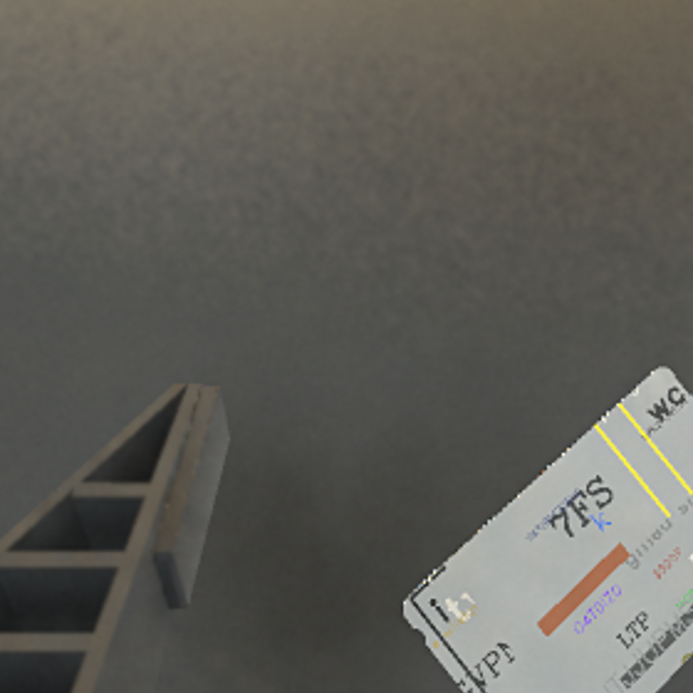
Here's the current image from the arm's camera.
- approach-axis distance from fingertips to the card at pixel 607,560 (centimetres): 5.2
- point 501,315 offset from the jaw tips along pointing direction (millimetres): 92
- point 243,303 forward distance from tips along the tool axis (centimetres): 8.7
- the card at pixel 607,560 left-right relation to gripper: right
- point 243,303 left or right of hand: left
